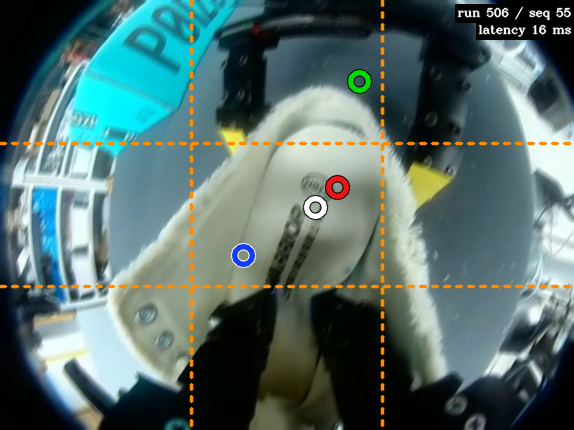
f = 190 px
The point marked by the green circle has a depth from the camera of 11 cm.
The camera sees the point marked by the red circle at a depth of 9 cm.
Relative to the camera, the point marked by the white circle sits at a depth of 9 cm.
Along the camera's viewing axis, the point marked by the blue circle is 10 cm out.
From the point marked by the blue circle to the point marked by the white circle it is 5 cm.
